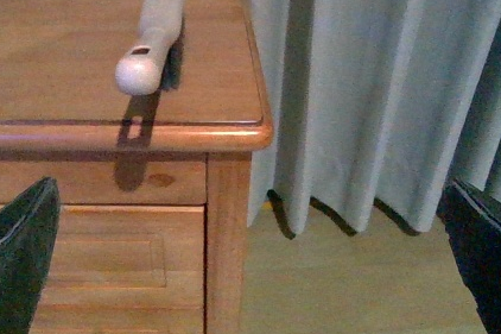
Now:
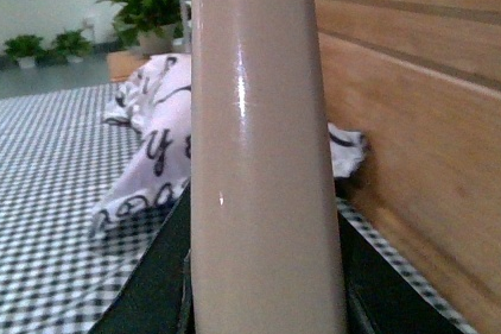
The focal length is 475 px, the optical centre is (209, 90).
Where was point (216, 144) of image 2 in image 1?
moved
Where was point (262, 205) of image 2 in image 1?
moved
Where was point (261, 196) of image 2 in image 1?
moved
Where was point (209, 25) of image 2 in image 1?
moved
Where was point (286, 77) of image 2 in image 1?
moved
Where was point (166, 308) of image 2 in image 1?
on the gripper
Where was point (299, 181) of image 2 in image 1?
moved
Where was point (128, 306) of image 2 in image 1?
on the gripper
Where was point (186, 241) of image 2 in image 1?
on the gripper
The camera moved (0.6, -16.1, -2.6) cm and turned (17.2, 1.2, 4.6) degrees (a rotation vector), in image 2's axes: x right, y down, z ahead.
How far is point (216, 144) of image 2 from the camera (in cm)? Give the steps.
Same point in image 1: it moved, so can't triangulate
Estimated depth ≈ 7.8 cm
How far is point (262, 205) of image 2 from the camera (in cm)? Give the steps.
Same point in image 1: it moved, so can't triangulate
Estimated depth ≈ 7.2 cm
